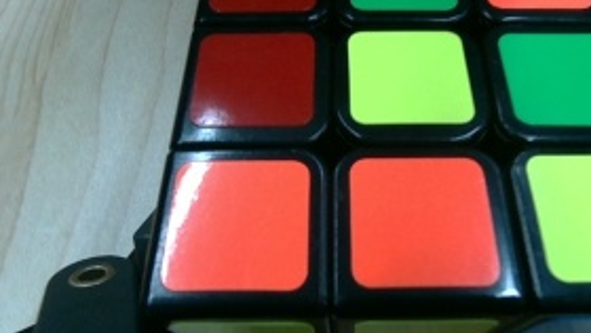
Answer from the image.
[request] Estimate the real-world distance between the puzzle cube at (421, 146) and the spot at (20, 188).
[reply] 11.0 cm
[request] depth check: the puzzle cube at (421, 146) vs the spot at (174, 76), which is farther
[reply] the spot at (174, 76)
[request] How far from the camera would you say the spot at (47, 85) is?
[reply] 13.7 cm
[request] So how far away from us is the spot at (98, 211) in this picture?
[reply] 11.6 cm
[request] Distance of the spot at (20, 188) from the lens?
[reply] 12.1 cm
